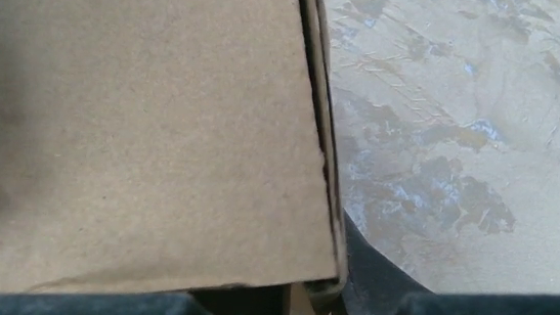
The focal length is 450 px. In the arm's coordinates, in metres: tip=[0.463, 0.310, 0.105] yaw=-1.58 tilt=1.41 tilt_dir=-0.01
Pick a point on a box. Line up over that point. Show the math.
Box: pixel (127, 170)
Spot straight below the gripper: (310, 215)
Error right in the image ≈ -0.022 m
Error up in the image ≈ -0.031 m, ignoring height (the point only appears above the landing spot because of the viewpoint)
Image right, in the arm's axes = (cos(yaw), sin(yaw)) = (cos(-1.58), sin(-1.58)) = (-0.009, -1.000)
Image up, in the arm's axes = (-sin(yaw), cos(yaw)) = (1.000, -0.009)
Move = error right * image right + error up * image up = -0.022 * (-0.009, -1.000) + (-0.031) * (1.000, -0.009) = (-0.031, 0.022) m
Target = tip + move = (0.463, 0.310) + (-0.031, 0.022) = (0.432, 0.332) m
Distance to move = sqrt((-0.031)^2 + 0.022^2) = 0.038 m
Lined up to begin with (within 0.02 m)? 0.038 >= 0.02, so no
